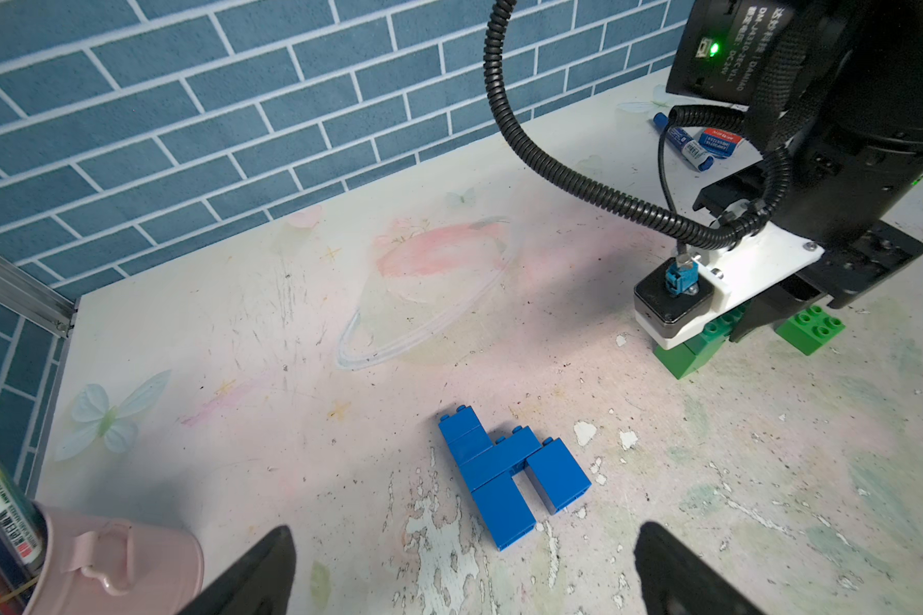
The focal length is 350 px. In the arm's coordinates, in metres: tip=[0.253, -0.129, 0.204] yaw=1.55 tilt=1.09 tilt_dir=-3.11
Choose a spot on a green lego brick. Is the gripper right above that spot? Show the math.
Green lego brick: pixel (811, 327)
Going straight down, the gripper lands at: (489, 570)
Gap right in the image: about 0.294 m
Gap up in the image: about 0.166 m
Image right, in the arm's axes = (cos(yaw), sin(yaw)) = (cos(1.55), sin(1.55)) = (0.021, 1.000)
Image up, in the arm's axes = (-sin(yaw), cos(yaw)) = (-1.000, 0.021)
Move = gap right * image right + gap up * image up = 0.294 * (0.021, 1.000) + 0.166 * (-1.000, 0.021) = (-0.160, 0.297) m
Target = tip + move = (0.253, -0.129) + (-0.160, 0.297) = (0.093, 0.168) m
Distance to move = sqrt((-0.160)^2 + 0.297^2) = 0.337 m
Lined up (within 0.02 m)? 0.337 >= 0.02, so no
